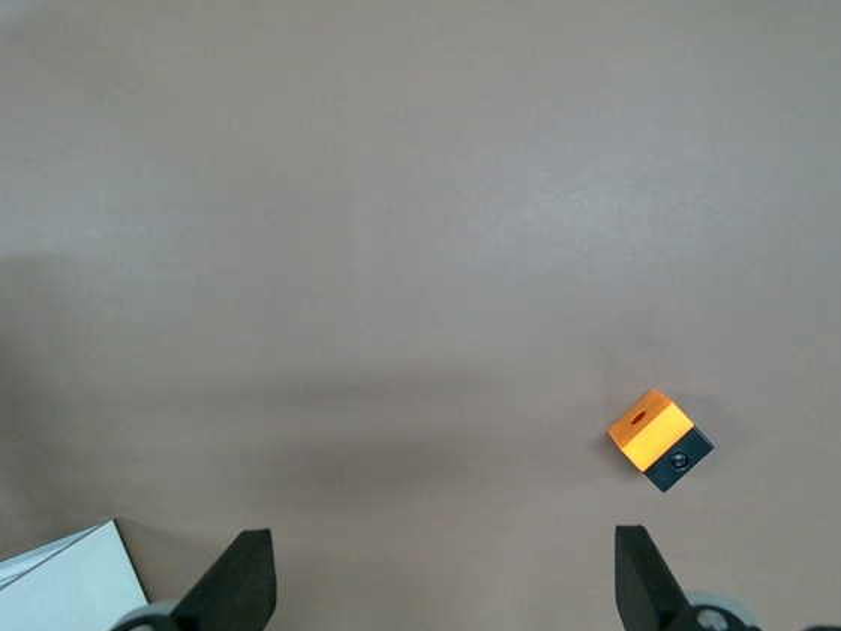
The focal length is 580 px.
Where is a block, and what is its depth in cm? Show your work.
Position in the image: (661, 441)
Edges: (632, 409), (688, 469)
Size in pixels = √((688 - 632)² + (469 - 409)²) = 82 px
Real size ≈ 8.5 cm
Distance = focal length · real size / size in pixels = 580 · 8.5 / 82 = 60.1 cm
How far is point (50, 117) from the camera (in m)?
0.642
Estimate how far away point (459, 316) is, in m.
0.652
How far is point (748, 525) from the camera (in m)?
0.667
